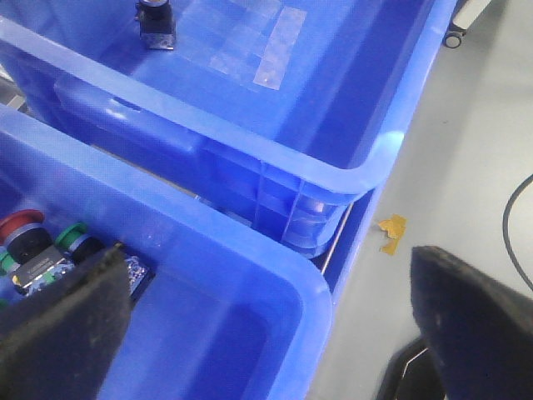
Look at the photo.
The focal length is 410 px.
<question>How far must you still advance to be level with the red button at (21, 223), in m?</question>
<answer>0.177 m.</answer>
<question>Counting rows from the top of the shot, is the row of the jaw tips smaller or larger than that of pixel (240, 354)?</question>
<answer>Smaller.</answer>
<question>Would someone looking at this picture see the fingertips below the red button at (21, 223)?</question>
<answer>Yes.</answer>
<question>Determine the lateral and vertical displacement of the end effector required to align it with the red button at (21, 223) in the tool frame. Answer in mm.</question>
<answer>Left: 176 mm / down: 61 mm.</answer>
